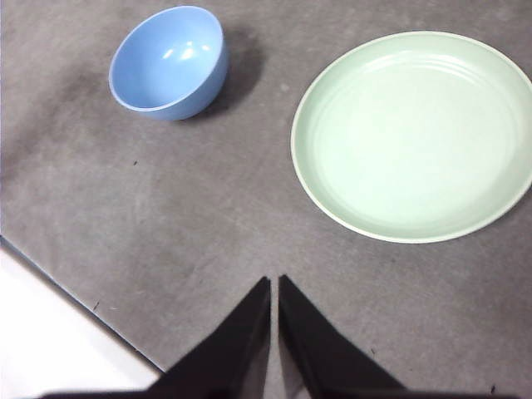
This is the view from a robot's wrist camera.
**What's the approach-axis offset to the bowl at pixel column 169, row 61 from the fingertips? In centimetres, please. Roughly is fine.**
I'd say 37 centimetres.

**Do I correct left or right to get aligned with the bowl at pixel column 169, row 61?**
Going by the photo, left.

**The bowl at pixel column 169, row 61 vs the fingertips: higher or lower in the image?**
In the image, the bowl at pixel column 169, row 61 appears higher than the fingertips.

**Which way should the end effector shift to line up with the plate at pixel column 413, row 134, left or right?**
Right, that's it.

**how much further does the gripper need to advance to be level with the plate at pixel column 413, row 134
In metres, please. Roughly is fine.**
0.23 metres forward.

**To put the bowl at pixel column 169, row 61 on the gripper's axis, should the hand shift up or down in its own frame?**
It's up in the gripper's frame.

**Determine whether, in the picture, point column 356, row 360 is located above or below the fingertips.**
In the picture, point column 356, row 360 is below the fingertips.

